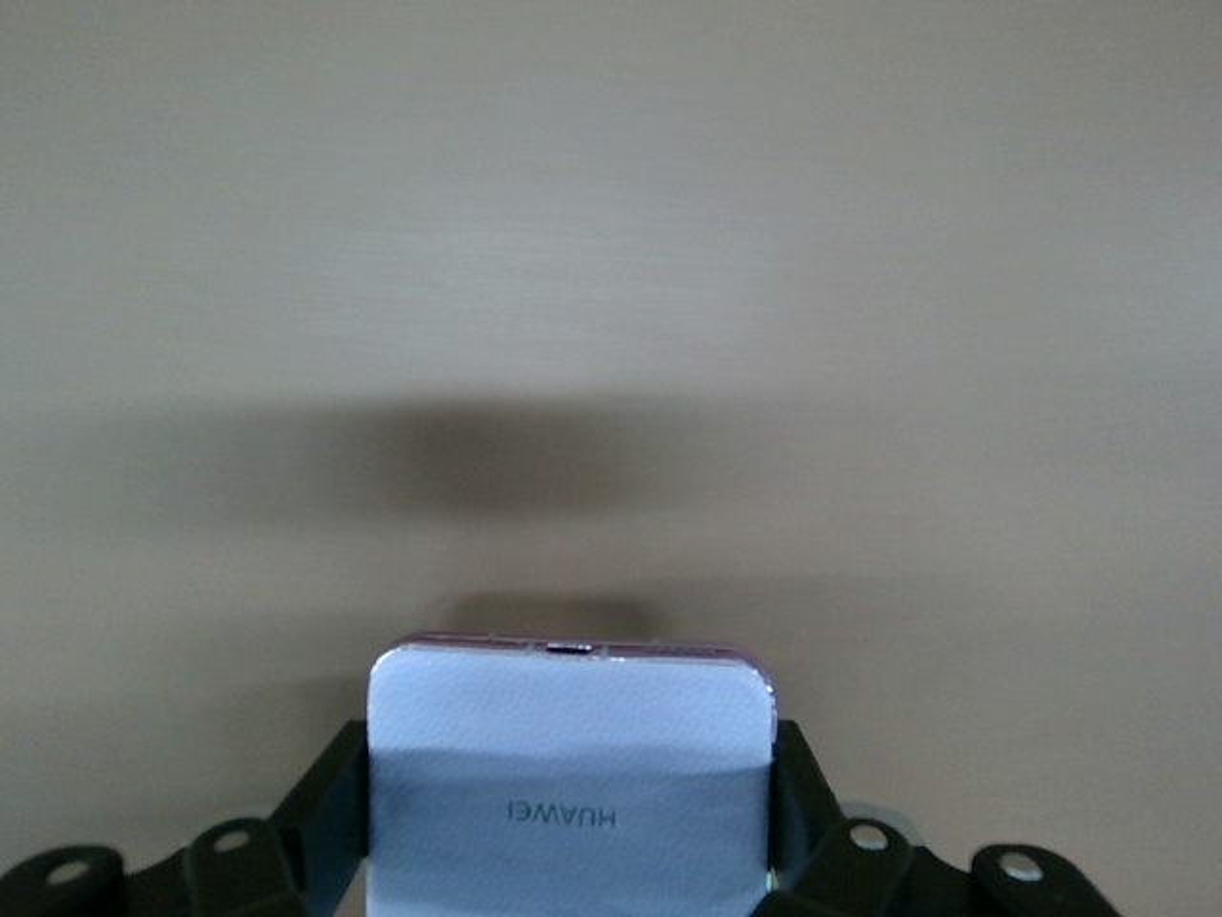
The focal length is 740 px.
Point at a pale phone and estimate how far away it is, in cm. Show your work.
Location: (554, 778)
Opposite edges: (370, 774), (767, 778)
Span in the image = √((767 - 370)² + (778 - 774)²) = 397 px
Actual span ≈ 7.1 cm
Distance from the camera = focal length × actual span / span in the image = 740 × 7.1 / 397 = 13.2 cm
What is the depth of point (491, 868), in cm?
13.0
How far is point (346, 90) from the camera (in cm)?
16.6
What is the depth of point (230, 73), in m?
0.163
